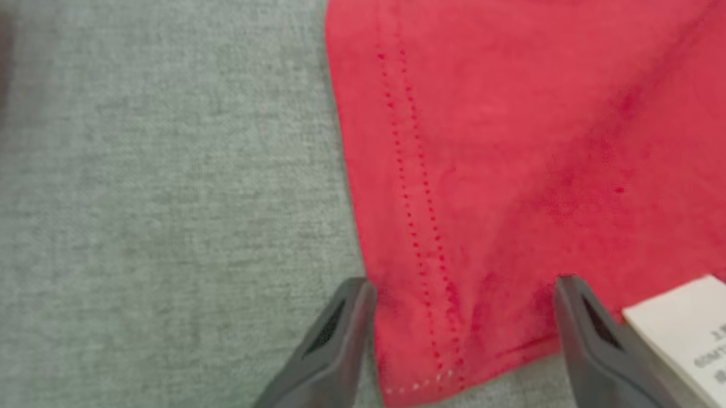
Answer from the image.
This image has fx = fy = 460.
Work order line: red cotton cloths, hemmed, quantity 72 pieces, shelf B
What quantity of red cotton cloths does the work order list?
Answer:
72 pieces
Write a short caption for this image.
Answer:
Gripper fingers over stitched red fabric
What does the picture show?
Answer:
It shows a close view of red cloth on a grey-green textured surface, with two dark gripper fingers at the bottom.
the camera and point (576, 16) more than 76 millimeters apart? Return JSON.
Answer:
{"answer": true}
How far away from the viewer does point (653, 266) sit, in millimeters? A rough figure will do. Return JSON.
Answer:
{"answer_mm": 100}
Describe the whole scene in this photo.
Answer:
A piece of red fabric with a double row of stitching lies on a grey-green woven surface. Two dark gripper fingers reach in from the bottom edge, over the lower part of the fabric. A white tag-like piece with blurry dark print shows in the lower right corner.
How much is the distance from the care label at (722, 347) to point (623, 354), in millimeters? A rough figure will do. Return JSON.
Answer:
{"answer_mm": 30}
